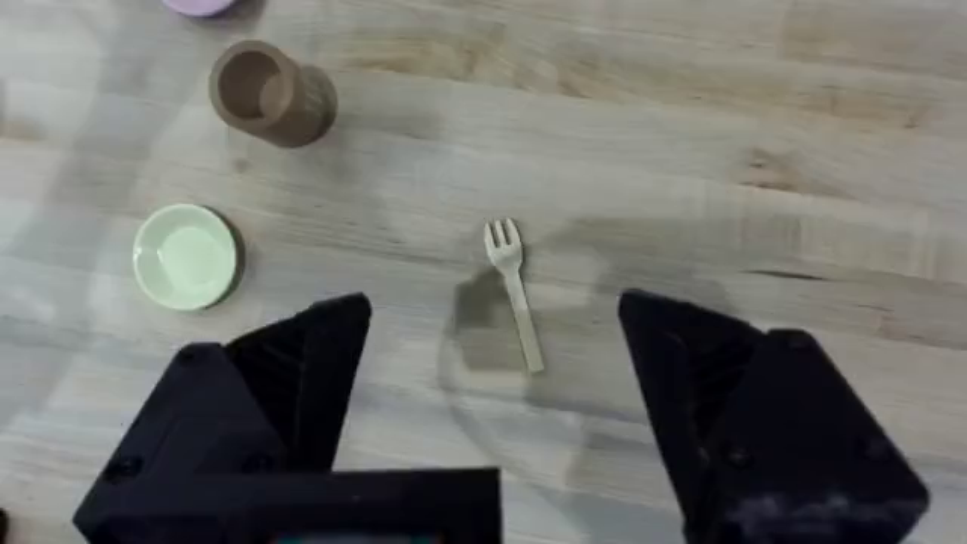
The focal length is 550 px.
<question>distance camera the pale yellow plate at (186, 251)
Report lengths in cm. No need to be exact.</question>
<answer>41 centimeters</answer>
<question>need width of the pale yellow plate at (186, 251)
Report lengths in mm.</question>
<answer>79 millimeters</answer>
